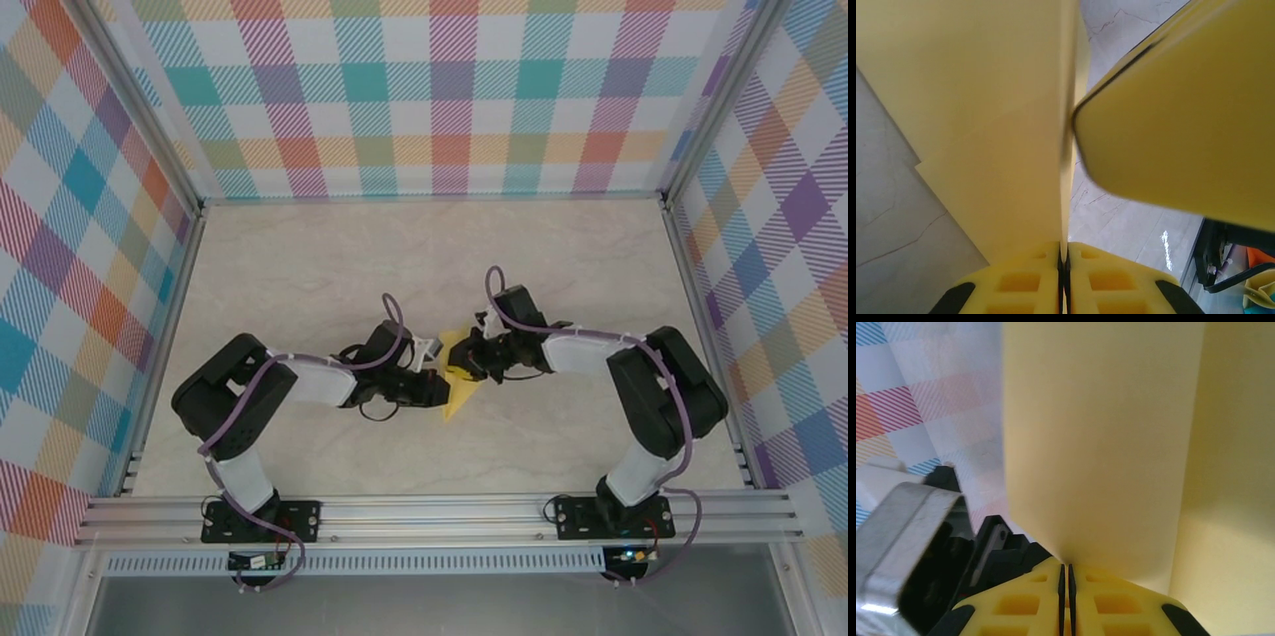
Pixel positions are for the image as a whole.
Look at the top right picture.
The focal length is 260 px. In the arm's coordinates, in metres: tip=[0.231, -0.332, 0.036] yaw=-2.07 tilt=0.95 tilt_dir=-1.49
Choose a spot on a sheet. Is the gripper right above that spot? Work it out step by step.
Sheet: at (987, 131)
Where the gripper would land: (1036, 246)
Offset right in the picture ~ -0.021 m
Offset up in the picture ~ 0.044 m
Picture right, in the arm's axes = (cos(yaw), sin(yaw)) = (cos(-2.07), sin(-2.07)) = (-0.479, -0.878)
Picture up, in the arm's axes = (-sin(yaw), cos(yaw)) = (0.878, -0.479)
Move = offset right * picture right + offset up * picture up = -0.021 * (-0.479, -0.878) + 0.044 * (0.878, -0.479) = (0.049, -0.003) m
New position = tip + move = (0.231, -0.332) + (0.049, -0.003) = (0.280, -0.335) m
Length of the move = sqrt(0.049**2 + (-0.003)**2) = 0.049 m
Lined up (within 0.02 m)? 0.049 >= 0.02, so no
